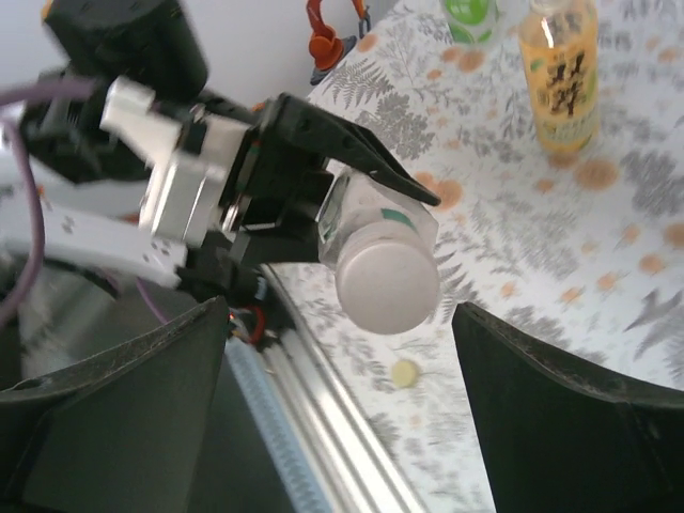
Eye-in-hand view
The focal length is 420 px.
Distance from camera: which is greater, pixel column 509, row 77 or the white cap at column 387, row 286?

It would be pixel column 509, row 77.

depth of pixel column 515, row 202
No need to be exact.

Its depth is about 500mm.

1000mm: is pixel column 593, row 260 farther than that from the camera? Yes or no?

no

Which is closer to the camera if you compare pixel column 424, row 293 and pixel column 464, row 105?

Should be pixel column 424, row 293.

